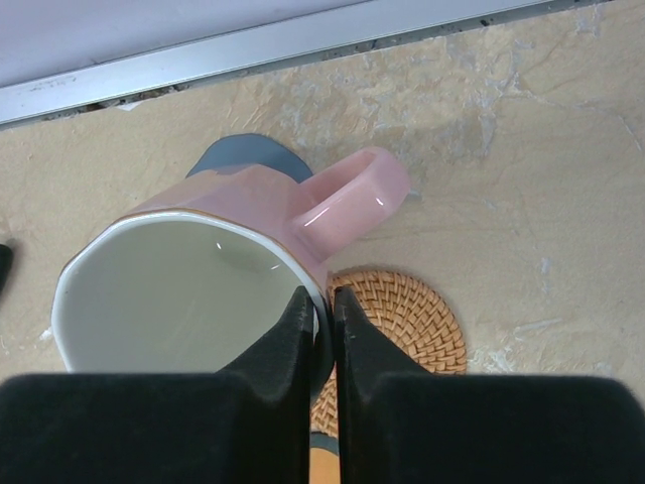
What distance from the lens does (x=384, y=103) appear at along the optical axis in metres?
0.234

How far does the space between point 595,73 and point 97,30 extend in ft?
0.877

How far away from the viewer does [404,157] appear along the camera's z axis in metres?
0.234

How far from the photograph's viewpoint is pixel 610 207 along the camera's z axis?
226 millimetres

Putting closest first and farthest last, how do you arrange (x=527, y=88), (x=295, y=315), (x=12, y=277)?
(x=295, y=315)
(x=527, y=88)
(x=12, y=277)

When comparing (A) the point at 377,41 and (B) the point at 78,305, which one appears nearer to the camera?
(B) the point at 78,305

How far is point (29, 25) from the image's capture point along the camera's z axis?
0.776ft

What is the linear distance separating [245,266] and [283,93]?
0.109 metres

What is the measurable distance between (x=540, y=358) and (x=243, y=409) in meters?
0.233

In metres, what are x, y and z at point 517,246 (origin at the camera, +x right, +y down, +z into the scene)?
(0.104, 0.002, 0.231)

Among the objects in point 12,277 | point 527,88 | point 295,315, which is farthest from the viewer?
point 12,277

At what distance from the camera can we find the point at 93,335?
0.449 ft

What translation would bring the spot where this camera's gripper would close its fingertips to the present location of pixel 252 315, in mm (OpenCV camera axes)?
(-29, 11, 25)

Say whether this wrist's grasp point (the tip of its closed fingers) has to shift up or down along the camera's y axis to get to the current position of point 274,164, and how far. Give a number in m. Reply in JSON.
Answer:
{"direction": "up", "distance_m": 0.059}

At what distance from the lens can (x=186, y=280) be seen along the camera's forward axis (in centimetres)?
16.5

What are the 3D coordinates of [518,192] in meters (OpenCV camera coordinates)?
(0.104, -0.026, 0.230)

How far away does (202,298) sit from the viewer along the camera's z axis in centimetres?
16.9

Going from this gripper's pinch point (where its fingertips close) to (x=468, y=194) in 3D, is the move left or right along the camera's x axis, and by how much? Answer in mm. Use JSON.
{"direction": "right", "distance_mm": 77}

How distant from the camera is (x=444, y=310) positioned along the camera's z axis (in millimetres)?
232

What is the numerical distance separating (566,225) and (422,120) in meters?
0.094

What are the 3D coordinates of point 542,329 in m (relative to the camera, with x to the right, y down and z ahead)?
(0.119, 0.047, 0.232)

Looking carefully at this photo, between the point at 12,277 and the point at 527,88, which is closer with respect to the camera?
the point at 527,88

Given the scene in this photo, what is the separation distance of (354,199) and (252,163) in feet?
0.427

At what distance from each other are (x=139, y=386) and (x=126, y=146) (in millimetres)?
244

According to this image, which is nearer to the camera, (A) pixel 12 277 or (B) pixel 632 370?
(B) pixel 632 370

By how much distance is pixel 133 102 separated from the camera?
249 millimetres

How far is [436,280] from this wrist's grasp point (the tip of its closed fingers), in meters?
0.106
